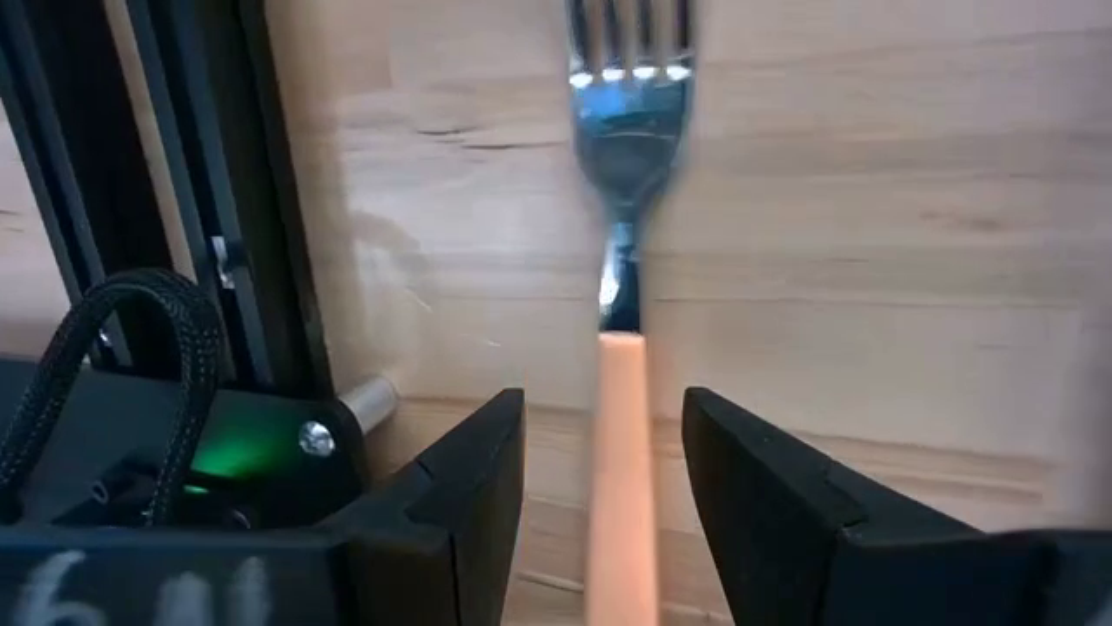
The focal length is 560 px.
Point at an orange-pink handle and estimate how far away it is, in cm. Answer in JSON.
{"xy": [624, 487], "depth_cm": 13.0}
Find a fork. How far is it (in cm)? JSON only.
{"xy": [621, 296], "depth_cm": 12.0}
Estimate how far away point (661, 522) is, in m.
0.135
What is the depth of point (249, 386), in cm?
14.6
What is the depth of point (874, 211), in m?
0.100
